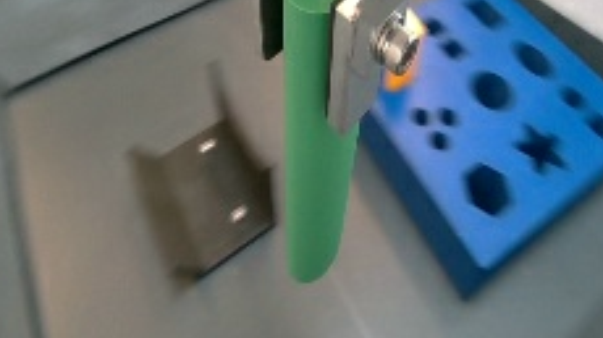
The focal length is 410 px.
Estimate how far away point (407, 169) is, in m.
0.391
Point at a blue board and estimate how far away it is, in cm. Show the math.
Location: (502, 129)
Edge pixels: (399, 191), (562, 47)
Apparent span = sqrt((562 - 399)^2 + (191 - 47)^2) = 217 px
True span: about 23.0 cm
Depth = focal length * true span / apparent span = 410 * 23.0 / 217 = 43.5 cm
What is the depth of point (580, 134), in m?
0.397
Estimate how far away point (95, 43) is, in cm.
53.2
